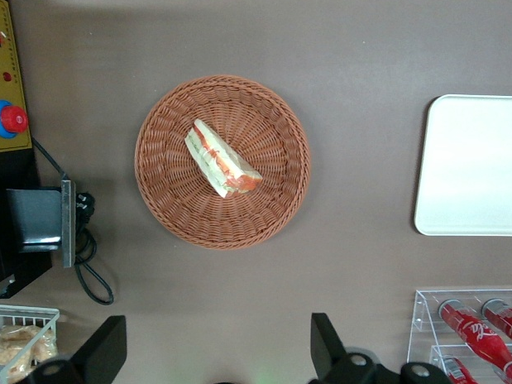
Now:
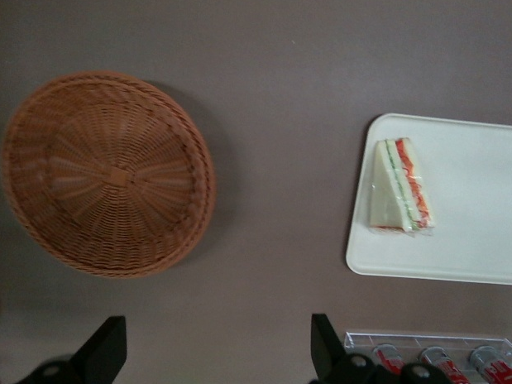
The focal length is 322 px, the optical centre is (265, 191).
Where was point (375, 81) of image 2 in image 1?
[432, 69]
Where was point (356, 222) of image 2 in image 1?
[421, 190]
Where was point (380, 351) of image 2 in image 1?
[447, 305]
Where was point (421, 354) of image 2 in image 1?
[483, 306]
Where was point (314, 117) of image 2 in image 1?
[383, 102]
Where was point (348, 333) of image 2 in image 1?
[418, 291]
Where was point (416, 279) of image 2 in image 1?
[475, 237]
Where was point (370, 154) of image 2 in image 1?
[431, 130]
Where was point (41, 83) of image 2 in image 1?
[159, 90]
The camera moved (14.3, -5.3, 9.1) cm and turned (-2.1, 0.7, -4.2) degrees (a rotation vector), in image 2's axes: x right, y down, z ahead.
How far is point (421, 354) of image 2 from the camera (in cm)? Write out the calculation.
Match in image 1: (483, 306)
Lens distortion: small
Without the rotation = (483, 306) rotated by (2.1, -0.7, 4.2) degrees = (466, 307)
Parallax in y = 307 - 354 = -47 px
Pixels from centre = 307 - 191 = 116 px
Depth = (focal length * move down - pixels from centre * move ahead) / parallax = (322 * (-5.3) - 116 * 9.1) / (-47) = (-1706.6 - 1055.6) / (-47) = -2762.2 / (-47) = 58.8 cm
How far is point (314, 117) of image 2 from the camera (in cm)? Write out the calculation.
Match in image 1: (383, 102)
Lens distortion: small
Without the rotation = (383, 102) rotated by (2.1, -0.7, 4.2) degrees = (386, 98)
Parallax in x = 386 - 314 = 72 px
Pixels from centre = 386 - 265 = 121 px
Depth = (focal length * move right - pixels from centre * move ahead) / parallax = (322 * 14.3 - 121 * 9.1) / 72 = (4604.6 - 1101.1) / 72 = 3503.5 / 72 = 48.7 cm
